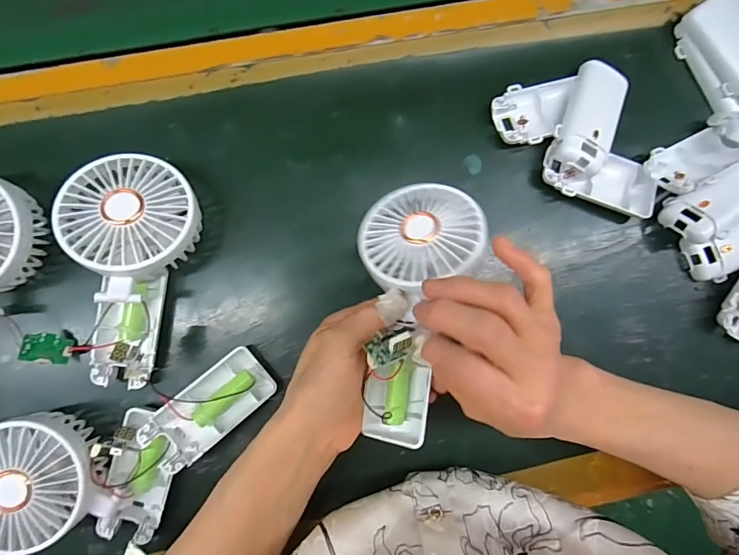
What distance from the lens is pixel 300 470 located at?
262 millimetres

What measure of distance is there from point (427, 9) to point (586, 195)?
0.669 feet

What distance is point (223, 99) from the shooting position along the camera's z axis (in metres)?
0.351

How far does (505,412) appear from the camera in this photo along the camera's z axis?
0.694 feet

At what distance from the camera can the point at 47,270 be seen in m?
0.349

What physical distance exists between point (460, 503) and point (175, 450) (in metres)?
0.206

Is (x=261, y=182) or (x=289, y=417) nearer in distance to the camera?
(x=289, y=417)

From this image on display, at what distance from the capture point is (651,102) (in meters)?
0.374

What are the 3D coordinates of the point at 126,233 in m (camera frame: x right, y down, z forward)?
(-0.164, -0.030, 0.296)

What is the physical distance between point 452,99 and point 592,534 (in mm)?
328

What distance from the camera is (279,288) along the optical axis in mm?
347

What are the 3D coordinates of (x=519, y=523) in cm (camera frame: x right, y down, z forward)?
(9.9, 16.2, 27.8)

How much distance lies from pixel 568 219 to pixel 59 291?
426 mm

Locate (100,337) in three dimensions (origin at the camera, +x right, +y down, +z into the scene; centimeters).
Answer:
(-20.1, 4.5, 33.1)

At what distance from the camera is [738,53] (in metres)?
0.340

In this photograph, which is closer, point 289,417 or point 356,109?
point 289,417

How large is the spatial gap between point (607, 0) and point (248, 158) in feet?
1.089

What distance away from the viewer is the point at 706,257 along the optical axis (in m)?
0.338

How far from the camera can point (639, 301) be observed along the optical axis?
1.158 feet

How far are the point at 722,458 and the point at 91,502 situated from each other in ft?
1.356

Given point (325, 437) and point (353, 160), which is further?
point (353, 160)
